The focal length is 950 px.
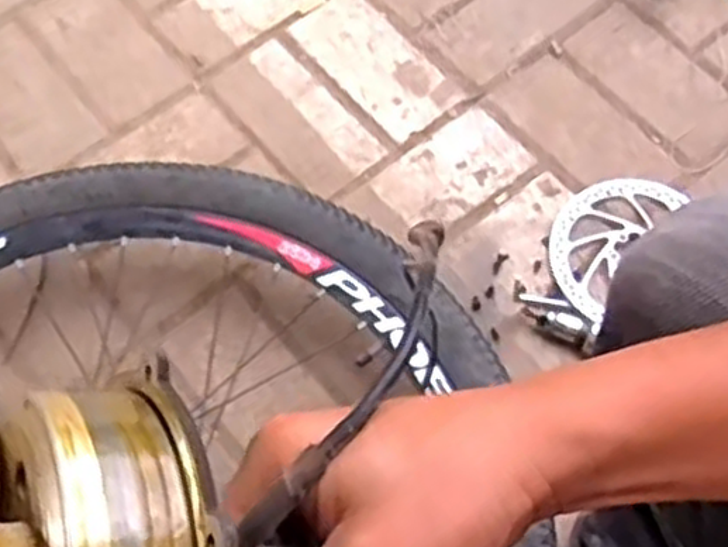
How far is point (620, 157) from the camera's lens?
910 mm

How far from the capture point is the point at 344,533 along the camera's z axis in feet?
0.868

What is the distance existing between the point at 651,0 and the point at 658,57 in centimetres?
6.4

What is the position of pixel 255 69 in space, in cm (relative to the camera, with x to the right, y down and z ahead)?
(-10.9, -20.3, 95.9)

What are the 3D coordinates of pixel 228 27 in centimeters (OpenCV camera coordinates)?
(-13.9, -25.2, 98.4)

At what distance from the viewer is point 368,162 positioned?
0.917 m

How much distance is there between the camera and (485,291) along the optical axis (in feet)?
2.787

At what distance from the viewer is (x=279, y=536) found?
28.4 centimetres

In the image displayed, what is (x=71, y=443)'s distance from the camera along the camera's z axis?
8.73 inches

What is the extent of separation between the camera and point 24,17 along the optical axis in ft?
3.278

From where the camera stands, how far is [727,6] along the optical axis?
3.186 feet

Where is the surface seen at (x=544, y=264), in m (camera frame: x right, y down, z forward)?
(0.163, -0.007, 0.856)

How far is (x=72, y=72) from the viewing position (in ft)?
3.162
